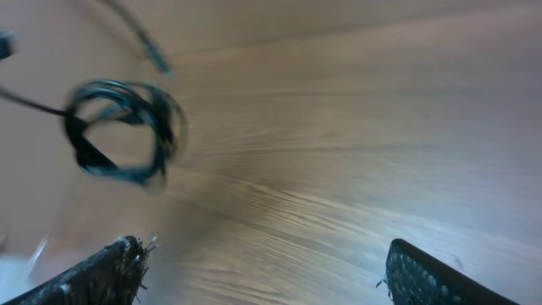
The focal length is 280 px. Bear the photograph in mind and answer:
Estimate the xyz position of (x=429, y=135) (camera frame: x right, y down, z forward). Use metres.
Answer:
(0.250, -0.025, 0.424)

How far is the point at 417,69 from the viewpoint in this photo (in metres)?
0.478

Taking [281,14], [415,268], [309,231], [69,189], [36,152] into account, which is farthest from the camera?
[69,189]

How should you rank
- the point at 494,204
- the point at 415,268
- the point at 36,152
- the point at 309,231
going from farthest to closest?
the point at 36,152 > the point at 309,231 > the point at 494,204 > the point at 415,268

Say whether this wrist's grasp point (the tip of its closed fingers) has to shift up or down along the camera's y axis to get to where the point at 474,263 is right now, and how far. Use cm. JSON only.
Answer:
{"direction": "down", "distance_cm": 10.3}

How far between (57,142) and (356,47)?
3.051 ft

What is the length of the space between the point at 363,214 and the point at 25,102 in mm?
968

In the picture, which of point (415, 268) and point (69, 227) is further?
point (69, 227)

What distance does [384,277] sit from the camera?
0.376 metres

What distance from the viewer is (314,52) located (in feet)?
2.027

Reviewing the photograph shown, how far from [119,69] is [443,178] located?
106.8cm

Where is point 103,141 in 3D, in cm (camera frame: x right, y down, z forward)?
(-56.0, -3.1, 92.7)

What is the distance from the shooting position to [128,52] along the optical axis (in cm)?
102.8

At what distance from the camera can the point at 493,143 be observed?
0.378m

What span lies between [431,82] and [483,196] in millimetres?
201

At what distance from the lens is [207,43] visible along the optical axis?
32.38 inches

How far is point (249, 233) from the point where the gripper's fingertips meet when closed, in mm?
431

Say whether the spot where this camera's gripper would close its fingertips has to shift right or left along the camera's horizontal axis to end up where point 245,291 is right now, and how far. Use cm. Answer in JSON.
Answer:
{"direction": "left", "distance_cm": 4.0}

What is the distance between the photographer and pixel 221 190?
0.583m

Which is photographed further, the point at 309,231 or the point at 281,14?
the point at 281,14

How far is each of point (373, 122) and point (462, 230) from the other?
21.0cm

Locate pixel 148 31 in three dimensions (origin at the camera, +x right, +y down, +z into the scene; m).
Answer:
(-0.383, -0.381, 0.872)

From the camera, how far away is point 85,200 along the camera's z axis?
835 mm

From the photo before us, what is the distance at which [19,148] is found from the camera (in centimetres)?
79.6

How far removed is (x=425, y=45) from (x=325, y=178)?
30.0 cm

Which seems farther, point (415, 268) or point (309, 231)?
point (309, 231)

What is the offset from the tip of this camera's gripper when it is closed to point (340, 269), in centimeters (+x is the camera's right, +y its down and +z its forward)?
(10.8, 14.2, 31.3)
